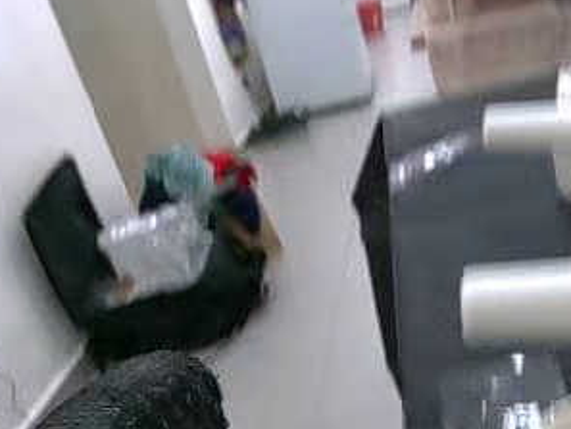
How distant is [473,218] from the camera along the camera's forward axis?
0.485 meters

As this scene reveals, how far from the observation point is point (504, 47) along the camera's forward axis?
1246 millimetres

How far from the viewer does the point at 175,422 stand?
0.088 m

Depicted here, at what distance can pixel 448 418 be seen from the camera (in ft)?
1.005

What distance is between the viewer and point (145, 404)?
84mm
